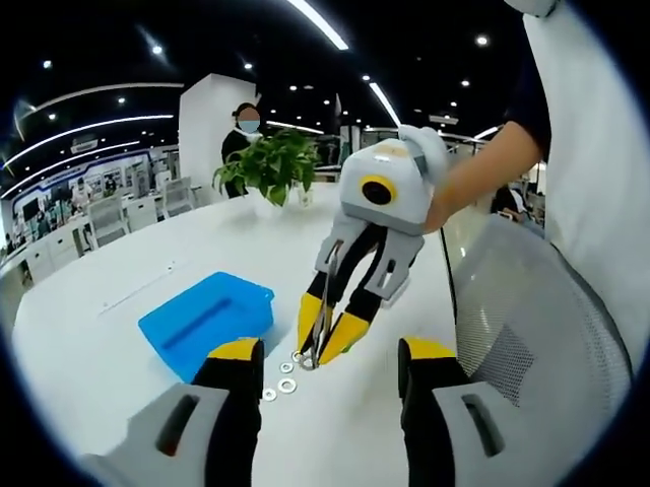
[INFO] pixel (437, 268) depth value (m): 0.43
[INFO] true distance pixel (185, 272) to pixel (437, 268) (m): 0.56
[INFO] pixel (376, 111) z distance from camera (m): 4.57
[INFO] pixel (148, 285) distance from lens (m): 0.34
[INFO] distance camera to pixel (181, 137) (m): 2.67
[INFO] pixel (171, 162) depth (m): 4.26
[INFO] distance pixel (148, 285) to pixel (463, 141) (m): 6.50
